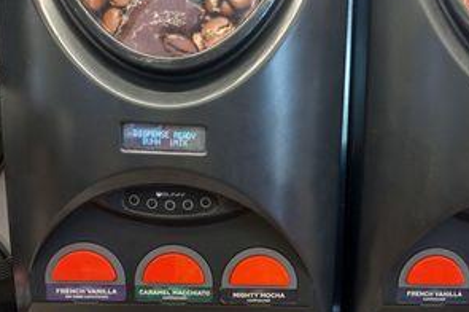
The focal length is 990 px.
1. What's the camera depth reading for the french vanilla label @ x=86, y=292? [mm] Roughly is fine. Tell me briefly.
Maybe 904 millimetres.
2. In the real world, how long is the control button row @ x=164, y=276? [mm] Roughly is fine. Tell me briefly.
It comes to about 226 millimetres.
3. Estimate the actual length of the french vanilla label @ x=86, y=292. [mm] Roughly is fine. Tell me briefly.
Around 71 millimetres, longest side.
